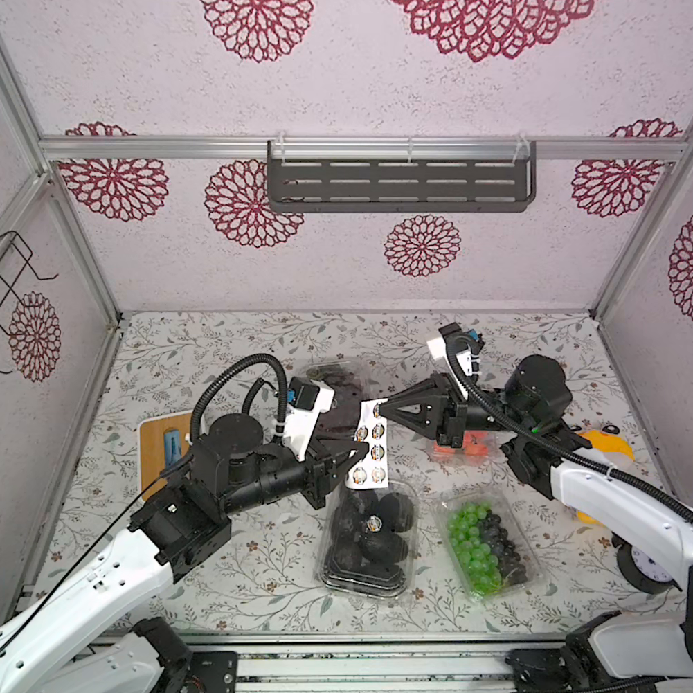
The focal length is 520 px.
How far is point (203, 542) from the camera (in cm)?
52.2
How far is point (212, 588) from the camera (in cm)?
84.0
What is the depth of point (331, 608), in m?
0.82
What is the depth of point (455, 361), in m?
0.54
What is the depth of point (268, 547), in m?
0.88
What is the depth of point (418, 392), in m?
0.67
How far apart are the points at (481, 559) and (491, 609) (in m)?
0.08
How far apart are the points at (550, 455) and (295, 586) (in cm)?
47.2
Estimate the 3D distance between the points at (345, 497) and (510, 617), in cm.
31.8
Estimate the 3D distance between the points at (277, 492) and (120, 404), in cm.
61.8
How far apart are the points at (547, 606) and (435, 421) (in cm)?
41.7
